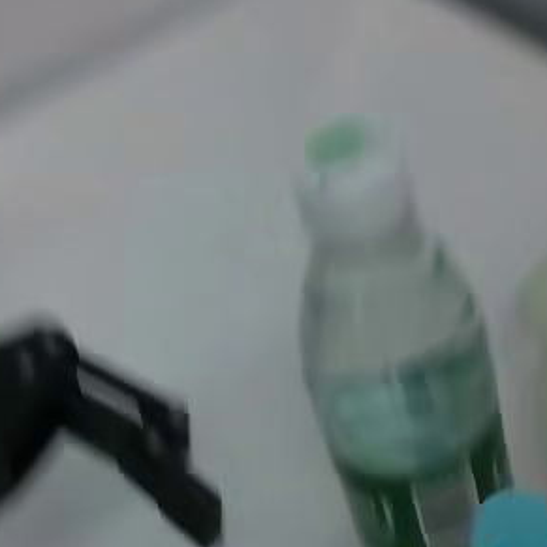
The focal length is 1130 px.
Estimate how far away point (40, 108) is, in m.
0.752
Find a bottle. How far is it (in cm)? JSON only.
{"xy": [397, 356], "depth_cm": 33.7}
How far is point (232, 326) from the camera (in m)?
0.554
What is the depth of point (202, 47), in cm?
74.8
